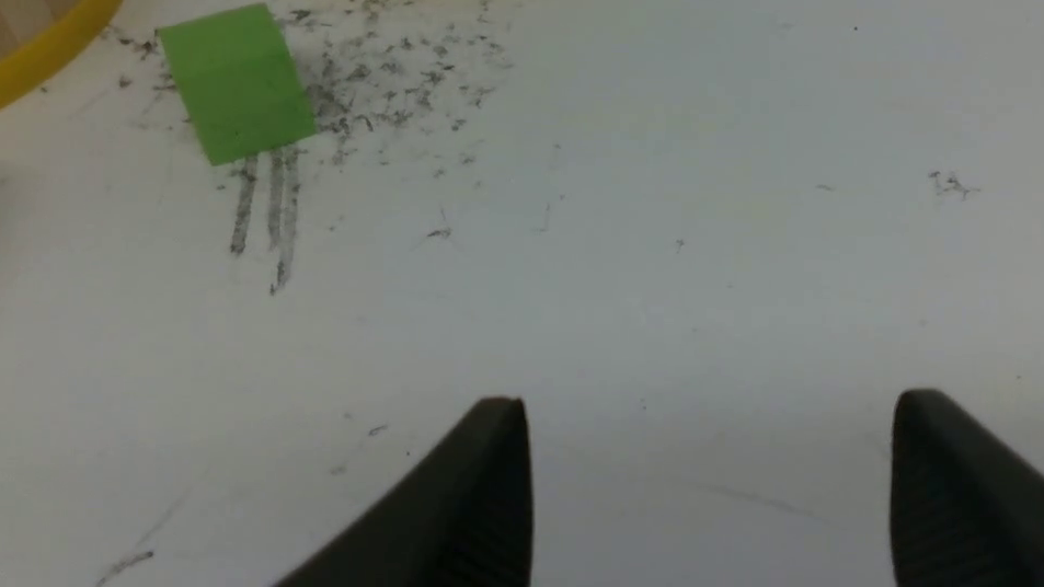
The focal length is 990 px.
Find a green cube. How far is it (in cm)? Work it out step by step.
Pixel: (225, 48)
Edges: (215, 14), (261, 150)
Span in the image = √((261 - 215)² + (150 - 14)²) = 144 px
Real span ≈ 4.6 cm
Distance = focal length × real span / span in the image = 990 × 4.6 / 144 = 31.6 cm
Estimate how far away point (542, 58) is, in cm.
37.1
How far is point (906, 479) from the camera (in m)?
0.111
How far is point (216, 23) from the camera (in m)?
0.325
